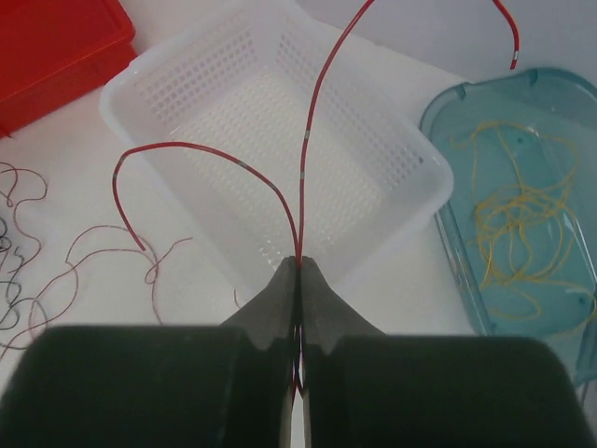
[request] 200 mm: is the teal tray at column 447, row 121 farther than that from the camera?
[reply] Yep
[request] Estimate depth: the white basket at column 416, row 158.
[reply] Roughly 44 cm.
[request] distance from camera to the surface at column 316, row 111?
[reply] Close to 53 cm.
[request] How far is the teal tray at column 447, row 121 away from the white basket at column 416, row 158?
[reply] Roughly 10 cm.
